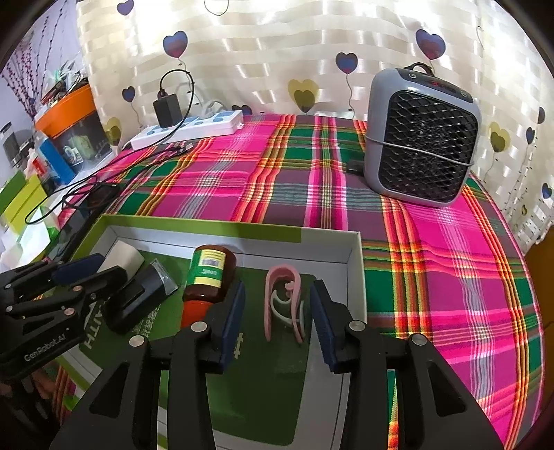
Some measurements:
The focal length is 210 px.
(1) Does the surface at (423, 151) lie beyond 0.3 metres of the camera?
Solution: no
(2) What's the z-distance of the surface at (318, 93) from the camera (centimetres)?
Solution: 35 centimetres
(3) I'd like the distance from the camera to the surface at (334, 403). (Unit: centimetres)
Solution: 9 centimetres
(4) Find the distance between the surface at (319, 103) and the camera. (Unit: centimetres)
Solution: 36 centimetres
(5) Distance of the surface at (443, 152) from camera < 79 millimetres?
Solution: no
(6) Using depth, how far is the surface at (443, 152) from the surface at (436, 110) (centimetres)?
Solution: 4 centimetres
